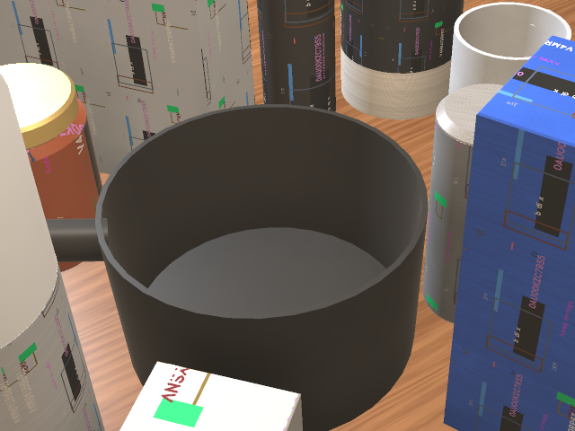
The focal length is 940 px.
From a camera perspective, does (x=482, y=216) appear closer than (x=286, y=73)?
Yes

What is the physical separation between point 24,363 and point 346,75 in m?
0.415

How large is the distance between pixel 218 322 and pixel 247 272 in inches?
5.88

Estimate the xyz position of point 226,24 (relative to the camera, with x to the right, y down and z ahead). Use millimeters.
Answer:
(-37, -117, 574)

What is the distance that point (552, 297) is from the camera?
0.388 m

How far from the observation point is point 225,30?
0.574m

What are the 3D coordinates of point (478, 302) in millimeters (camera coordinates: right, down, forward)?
(85, 38, 416)

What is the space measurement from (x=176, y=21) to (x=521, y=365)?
276 millimetres

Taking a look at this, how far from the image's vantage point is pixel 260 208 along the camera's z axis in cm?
58.9

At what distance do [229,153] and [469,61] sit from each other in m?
0.168

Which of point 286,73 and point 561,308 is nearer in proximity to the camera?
point 561,308

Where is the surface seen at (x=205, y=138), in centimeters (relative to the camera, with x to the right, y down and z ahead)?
(-4.8, -4.5, 54.6)

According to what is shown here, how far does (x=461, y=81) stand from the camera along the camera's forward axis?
2.020 feet

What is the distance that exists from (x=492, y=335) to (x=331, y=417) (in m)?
0.101

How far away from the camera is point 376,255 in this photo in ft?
1.871

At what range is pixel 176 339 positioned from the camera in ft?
1.447

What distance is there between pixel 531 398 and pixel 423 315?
118 mm

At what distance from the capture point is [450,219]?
0.485 m

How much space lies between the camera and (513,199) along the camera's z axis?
1.217 feet

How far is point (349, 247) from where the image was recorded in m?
0.582
